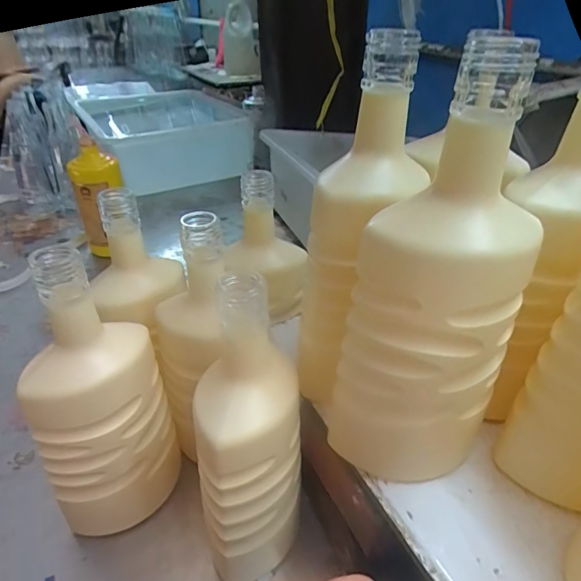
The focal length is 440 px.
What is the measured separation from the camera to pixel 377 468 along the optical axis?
29.5 centimetres

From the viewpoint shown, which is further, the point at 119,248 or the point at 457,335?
the point at 119,248

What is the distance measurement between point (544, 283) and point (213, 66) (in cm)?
93.6

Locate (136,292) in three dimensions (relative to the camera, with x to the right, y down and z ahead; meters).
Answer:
(-0.138, 0.002, 0.393)

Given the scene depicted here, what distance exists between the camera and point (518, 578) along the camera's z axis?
24.6cm

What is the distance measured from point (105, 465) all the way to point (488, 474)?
0.918 ft

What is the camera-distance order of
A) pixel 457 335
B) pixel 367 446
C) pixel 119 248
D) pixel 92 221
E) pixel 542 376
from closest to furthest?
pixel 457 335 < pixel 542 376 < pixel 367 446 < pixel 119 248 < pixel 92 221

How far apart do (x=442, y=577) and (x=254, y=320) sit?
0.179 metres

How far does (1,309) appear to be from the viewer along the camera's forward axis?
0.616 m

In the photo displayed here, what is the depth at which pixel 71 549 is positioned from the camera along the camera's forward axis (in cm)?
37.0

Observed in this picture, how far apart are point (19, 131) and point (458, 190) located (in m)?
0.725

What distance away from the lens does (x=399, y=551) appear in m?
0.303

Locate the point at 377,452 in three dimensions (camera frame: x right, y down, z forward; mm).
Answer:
(58, 107, 290)

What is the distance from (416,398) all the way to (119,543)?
0.981 feet

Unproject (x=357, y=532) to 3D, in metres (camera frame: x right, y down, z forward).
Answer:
(0.047, 0.170, 0.307)

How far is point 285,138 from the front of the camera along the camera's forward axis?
740 millimetres

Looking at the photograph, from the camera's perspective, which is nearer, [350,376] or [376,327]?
[376,327]

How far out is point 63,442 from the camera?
314 millimetres

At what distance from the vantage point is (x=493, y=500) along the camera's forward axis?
0.932 feet

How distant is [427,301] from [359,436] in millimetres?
121

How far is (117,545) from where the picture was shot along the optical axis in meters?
0.378

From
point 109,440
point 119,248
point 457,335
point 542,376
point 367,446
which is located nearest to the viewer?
point 457,335

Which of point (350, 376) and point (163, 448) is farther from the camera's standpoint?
point (163, 448)
